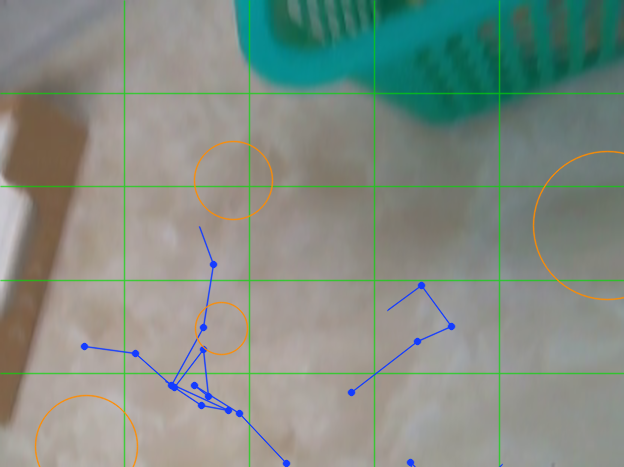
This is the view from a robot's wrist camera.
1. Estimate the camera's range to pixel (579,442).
approx. 0.213 meters
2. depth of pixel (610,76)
approx. 0.257 meters
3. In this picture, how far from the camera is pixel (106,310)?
approx. 0.339 meters
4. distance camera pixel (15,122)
approx. 0.353 meters
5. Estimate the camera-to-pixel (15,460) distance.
approx. 0.331 meters
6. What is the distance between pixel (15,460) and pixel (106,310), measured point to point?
approx. 0.108 meters
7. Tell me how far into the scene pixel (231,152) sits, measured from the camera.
approx. 0.339 meters
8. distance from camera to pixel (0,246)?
approx. 0.349 meters
